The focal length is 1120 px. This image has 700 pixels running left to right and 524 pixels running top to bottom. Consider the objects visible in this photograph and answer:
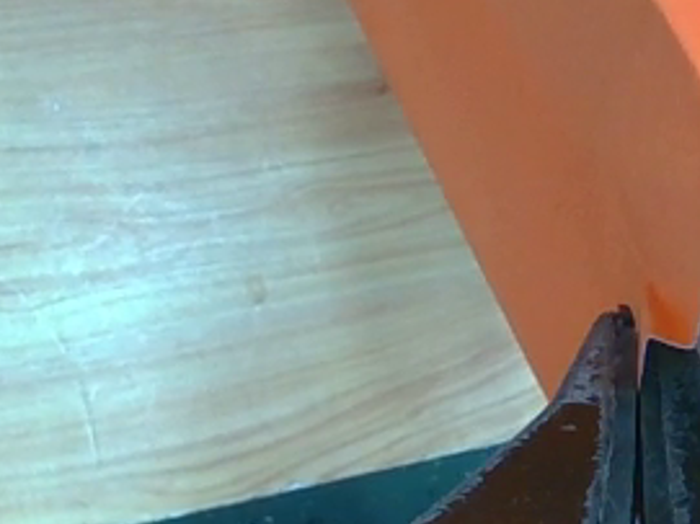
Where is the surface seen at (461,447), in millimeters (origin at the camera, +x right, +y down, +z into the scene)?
(35, 57, 350)

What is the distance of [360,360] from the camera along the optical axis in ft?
1.132

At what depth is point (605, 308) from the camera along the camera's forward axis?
14.7 centimetres

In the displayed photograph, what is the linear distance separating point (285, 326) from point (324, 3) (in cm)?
9.4

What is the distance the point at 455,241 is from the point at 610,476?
25.4 centimetres

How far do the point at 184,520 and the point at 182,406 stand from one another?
3.4cm

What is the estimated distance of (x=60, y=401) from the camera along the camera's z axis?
34.2 cm

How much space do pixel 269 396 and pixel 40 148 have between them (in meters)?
0.093

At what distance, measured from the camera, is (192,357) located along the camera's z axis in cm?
34.2

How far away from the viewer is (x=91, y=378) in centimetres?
34.2

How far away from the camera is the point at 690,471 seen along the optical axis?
0.292ft

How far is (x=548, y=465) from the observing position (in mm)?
93

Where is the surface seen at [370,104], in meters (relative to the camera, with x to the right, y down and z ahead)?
(0.007, -0.046, 0.336)

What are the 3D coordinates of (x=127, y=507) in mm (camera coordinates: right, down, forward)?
(-60, 69, 347)

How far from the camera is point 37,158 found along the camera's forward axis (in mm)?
334

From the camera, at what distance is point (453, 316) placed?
0.345 metres
